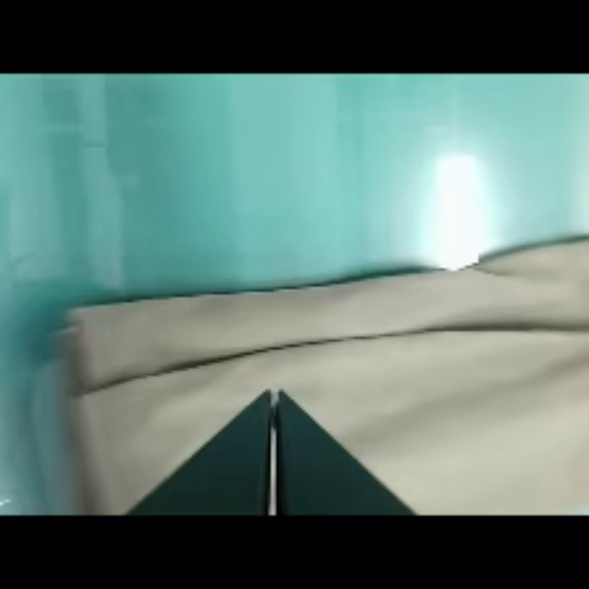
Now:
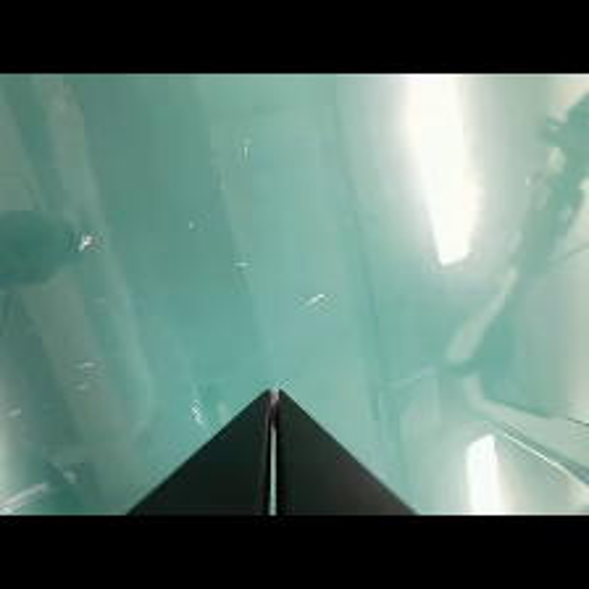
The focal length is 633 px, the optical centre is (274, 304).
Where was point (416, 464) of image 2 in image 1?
out of view
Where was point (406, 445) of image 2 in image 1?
out of view
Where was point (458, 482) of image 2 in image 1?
out of view
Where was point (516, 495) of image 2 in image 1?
out of view
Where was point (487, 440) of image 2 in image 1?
out of view
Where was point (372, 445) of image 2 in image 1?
out of view
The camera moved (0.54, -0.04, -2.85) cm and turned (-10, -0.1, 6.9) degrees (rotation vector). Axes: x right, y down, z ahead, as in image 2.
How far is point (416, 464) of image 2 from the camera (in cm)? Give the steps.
In image 1: out of view, so can't triangulate
Depth by eye ≈ 43.0 cm
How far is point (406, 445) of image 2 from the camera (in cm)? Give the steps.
In image 1: out of view, so can't triangulate
Depth by eye ≈ 42.1 cm
